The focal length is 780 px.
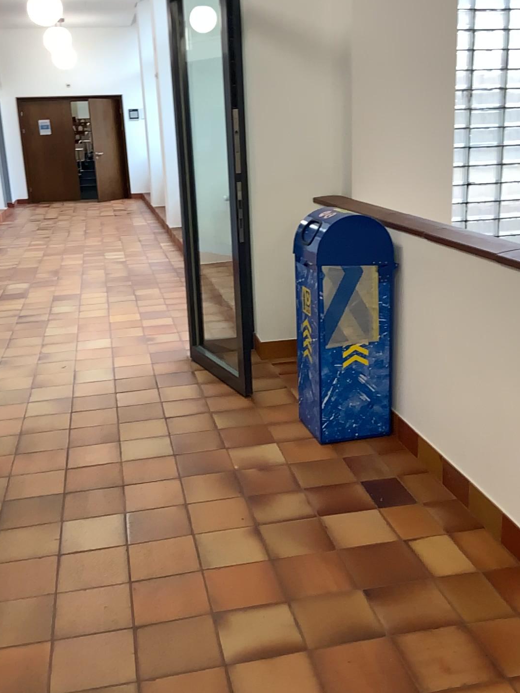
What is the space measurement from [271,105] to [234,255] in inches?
42.6

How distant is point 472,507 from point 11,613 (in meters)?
1.71

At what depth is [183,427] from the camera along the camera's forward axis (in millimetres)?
4021

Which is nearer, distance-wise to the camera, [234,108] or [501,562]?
[501,562]

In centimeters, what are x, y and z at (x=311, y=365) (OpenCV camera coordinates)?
(24, 9, 363)

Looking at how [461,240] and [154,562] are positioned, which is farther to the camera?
[461,240]

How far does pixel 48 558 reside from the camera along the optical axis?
112 inches

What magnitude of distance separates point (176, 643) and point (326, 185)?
10.9 feet

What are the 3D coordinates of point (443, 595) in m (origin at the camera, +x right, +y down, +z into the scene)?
(0.59, 0.81, 2.52)

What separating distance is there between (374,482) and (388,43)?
2.67m

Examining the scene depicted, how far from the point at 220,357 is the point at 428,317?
6.35 feet

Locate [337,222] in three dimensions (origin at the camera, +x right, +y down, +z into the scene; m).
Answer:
(0.35, -0.57, 3.54)

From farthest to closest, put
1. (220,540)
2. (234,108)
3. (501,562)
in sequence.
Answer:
(234,108)
(220,540)
(501,562)

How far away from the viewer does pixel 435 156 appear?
15.8 feet

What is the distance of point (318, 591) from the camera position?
2.58 metres

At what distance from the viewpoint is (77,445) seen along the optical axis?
151 inches

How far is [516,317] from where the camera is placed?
257 cm

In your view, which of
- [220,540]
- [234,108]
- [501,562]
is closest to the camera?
[501,562]

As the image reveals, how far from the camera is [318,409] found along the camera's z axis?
12.1ft

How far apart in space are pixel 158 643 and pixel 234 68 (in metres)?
2.80

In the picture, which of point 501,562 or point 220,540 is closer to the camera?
point 501,562

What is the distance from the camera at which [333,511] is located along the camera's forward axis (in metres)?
3.10

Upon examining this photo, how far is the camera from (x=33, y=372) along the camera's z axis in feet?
16.3
